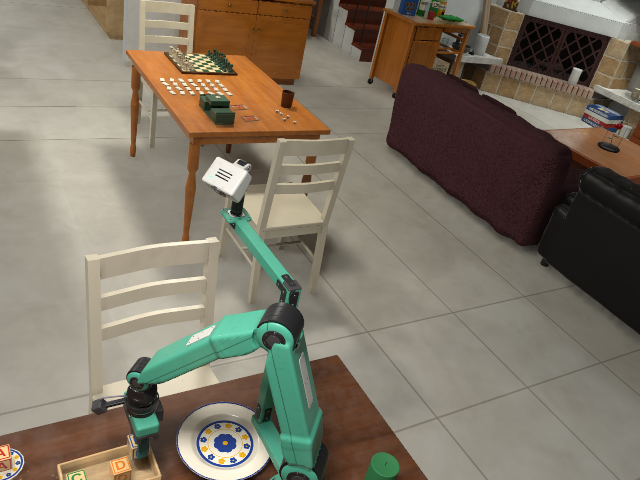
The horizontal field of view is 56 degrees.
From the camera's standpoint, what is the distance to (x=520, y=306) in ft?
12.100

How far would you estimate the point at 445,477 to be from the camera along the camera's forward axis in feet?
8.158

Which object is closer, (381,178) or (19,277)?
(19,277)

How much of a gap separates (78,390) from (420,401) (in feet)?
4.997

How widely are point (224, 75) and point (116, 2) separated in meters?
3.158

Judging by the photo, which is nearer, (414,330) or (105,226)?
(414,330)

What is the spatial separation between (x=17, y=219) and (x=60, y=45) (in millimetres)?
3293

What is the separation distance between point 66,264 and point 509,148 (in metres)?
2.955

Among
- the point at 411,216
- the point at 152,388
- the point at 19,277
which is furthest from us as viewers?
the point at 411,216

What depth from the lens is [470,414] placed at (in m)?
2.822

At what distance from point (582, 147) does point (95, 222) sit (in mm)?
4133

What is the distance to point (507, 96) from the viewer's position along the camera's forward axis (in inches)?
305.13

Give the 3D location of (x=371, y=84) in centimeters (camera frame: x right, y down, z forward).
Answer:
(60.5, -182.8, 703.2)

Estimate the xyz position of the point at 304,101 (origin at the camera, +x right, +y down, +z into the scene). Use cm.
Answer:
(-15.7, -140.2, 605.4)

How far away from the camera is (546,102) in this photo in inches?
302.02

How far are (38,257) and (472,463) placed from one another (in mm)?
2378

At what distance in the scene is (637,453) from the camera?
9.282 ft

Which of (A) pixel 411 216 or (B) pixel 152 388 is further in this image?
(A) pixel 411 216

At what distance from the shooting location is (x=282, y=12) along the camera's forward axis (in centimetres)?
584.1

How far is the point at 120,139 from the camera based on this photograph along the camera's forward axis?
14.764 ft

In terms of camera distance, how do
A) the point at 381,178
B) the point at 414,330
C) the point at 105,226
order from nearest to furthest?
the point at 414,330 → the point at 105,226 → the point at 381,178

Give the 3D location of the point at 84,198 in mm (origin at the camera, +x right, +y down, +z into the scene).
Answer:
(-1463, -258, 3716)

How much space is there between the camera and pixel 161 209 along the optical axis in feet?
12.433
